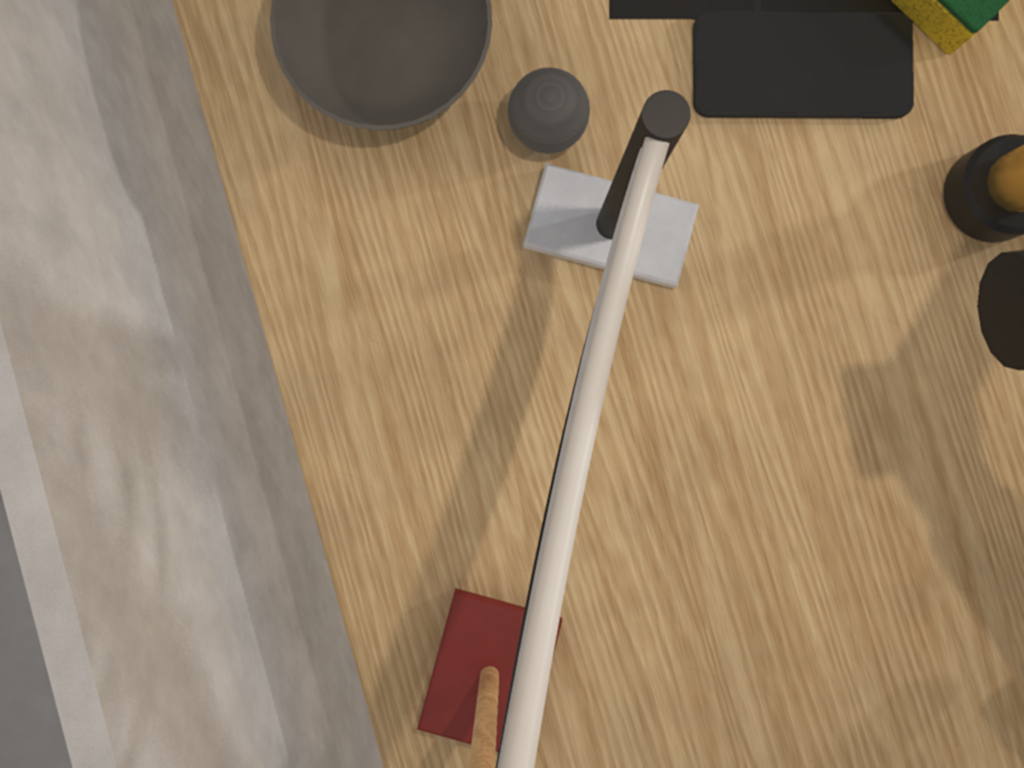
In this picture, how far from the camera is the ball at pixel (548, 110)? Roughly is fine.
571 mm

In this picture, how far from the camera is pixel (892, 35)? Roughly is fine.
620 mm

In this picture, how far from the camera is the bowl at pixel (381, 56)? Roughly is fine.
624 mm

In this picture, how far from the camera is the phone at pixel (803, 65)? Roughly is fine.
619 mm

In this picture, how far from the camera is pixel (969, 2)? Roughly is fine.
588 mm

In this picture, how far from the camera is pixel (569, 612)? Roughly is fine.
610 mm

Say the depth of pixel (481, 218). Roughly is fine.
623 mm

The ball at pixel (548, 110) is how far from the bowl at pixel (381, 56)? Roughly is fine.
141 mm

